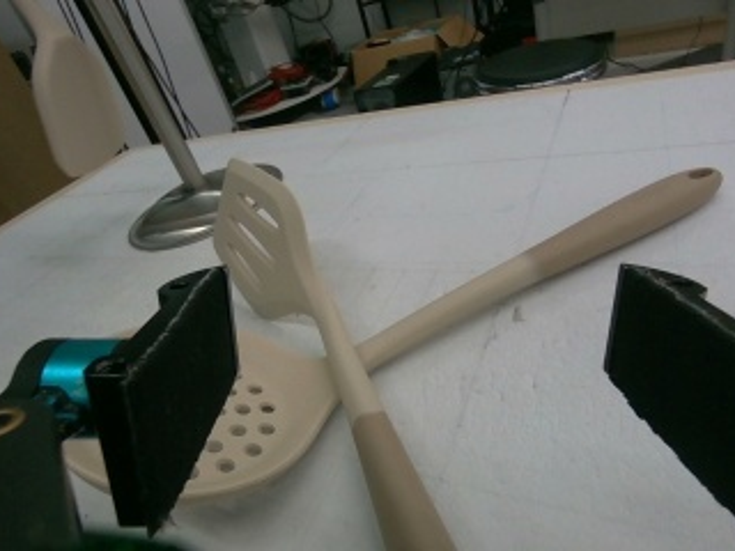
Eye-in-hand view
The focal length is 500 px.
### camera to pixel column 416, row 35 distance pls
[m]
2.687 m from the camera.

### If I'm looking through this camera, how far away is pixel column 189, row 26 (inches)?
Its depth is about 101.4 in.

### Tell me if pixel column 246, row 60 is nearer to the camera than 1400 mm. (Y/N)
N

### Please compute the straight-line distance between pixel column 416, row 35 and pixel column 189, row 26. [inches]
roughly 47.1 in

